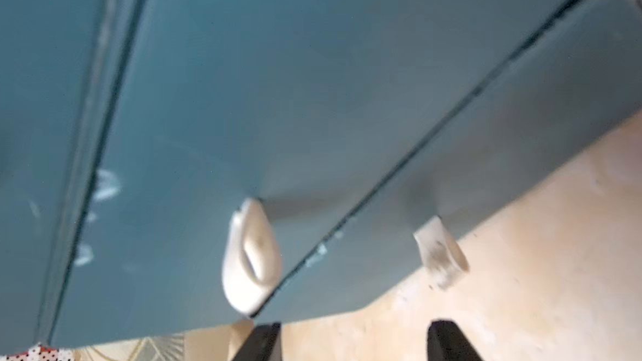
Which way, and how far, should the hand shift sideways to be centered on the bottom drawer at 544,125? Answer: Right 6.0 cm.
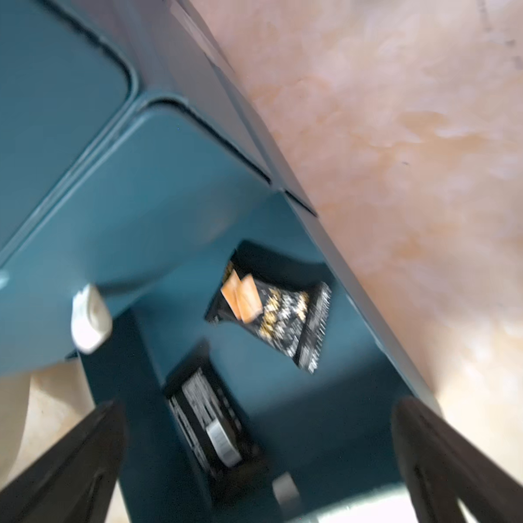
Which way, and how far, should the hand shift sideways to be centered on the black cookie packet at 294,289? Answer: Right 2.4 cm.
